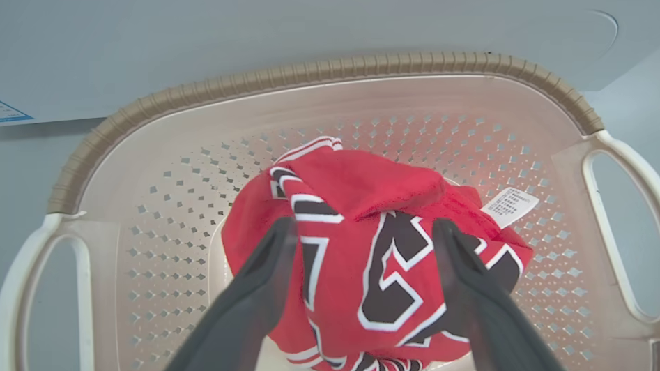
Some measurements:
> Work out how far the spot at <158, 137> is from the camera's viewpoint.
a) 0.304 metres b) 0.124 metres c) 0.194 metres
c) 0.194 metres
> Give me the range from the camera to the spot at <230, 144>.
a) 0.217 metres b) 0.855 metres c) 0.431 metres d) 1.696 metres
a) 0.217 metres
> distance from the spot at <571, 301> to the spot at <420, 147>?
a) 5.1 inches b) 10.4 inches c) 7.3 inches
a) 5.1 inches
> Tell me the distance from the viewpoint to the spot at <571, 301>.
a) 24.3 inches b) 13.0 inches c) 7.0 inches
c) 7.0 inches
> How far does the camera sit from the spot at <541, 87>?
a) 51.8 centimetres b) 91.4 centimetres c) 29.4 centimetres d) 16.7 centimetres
d) 16.7 centimetres
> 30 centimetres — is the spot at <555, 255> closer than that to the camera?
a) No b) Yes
b) Yes
